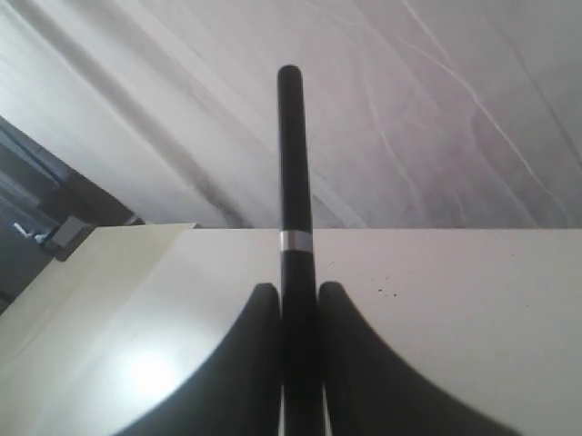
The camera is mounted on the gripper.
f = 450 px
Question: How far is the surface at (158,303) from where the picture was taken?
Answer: 83.8 centimeters

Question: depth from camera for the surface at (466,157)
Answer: 49.5 centimeters

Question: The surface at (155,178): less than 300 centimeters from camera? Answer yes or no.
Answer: Yes

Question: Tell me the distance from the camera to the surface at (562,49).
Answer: 34.4 centimeters

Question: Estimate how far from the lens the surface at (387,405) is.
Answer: 6.5 centimeters

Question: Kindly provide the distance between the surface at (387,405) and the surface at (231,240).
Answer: 75.1 centimeters

